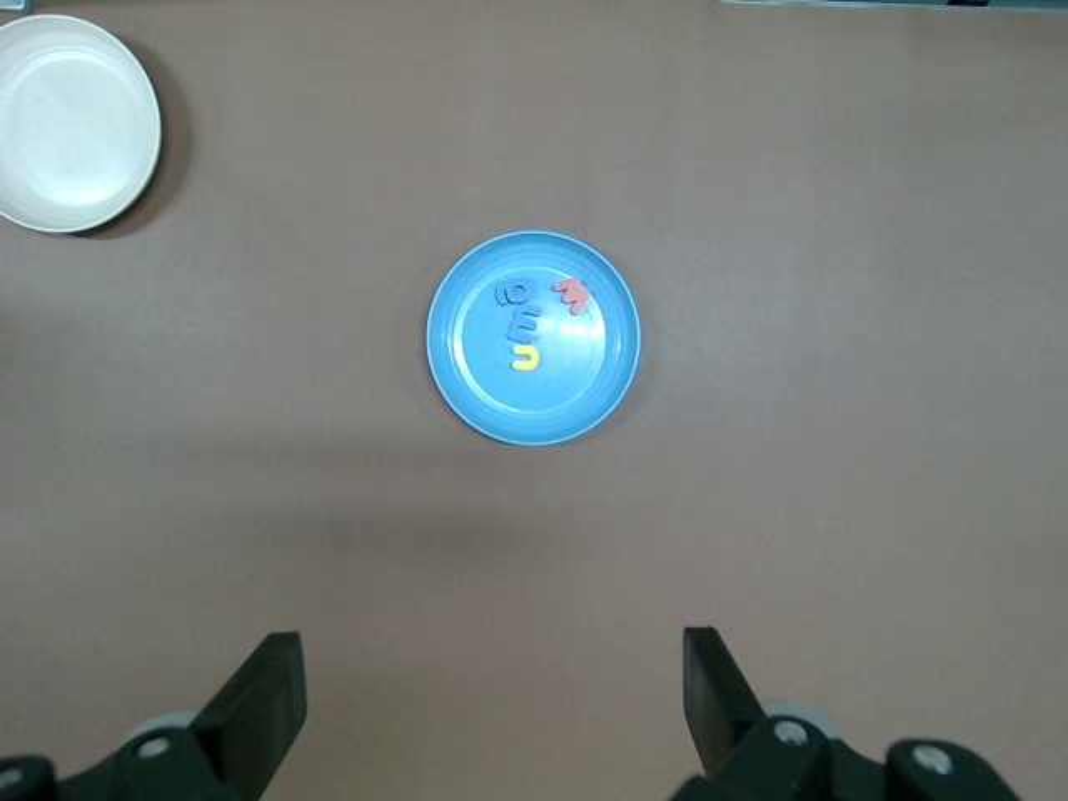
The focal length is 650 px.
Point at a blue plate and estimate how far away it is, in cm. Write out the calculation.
Position in the image: (531, 326)
Opposite edges: (534, 231), (534, 444)
Size in pixels = 444 - 231 = 213 px
True size ≈ 19.8 cm
Distance from the camera = focal length · true size / size in pixels = 650 · 19.8 / 213 = 60.4 cm
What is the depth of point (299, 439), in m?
0.631
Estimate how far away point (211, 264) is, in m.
0.627
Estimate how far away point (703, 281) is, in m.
0.612
